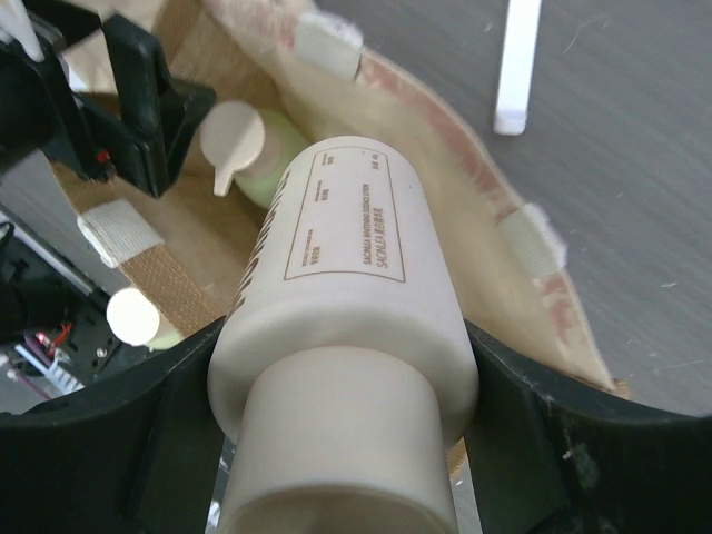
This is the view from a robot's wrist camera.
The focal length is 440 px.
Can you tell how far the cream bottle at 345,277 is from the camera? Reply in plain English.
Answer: It's roughly 4.1 inches from the lens.
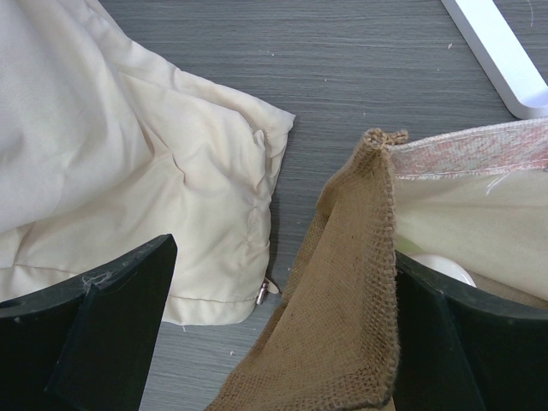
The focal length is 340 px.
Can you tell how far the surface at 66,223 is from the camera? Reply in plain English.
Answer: It's roughly 9.6 inches from the lens.
